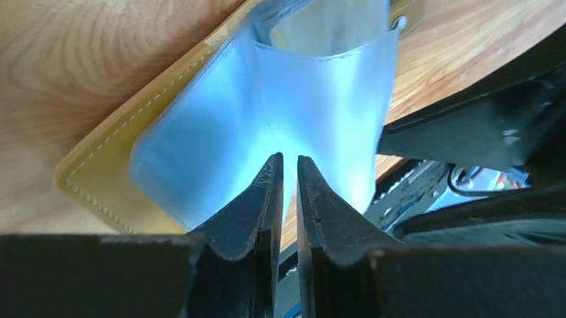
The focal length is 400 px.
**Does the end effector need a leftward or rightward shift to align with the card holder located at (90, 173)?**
For the card holder located at (90, 173), it's left.

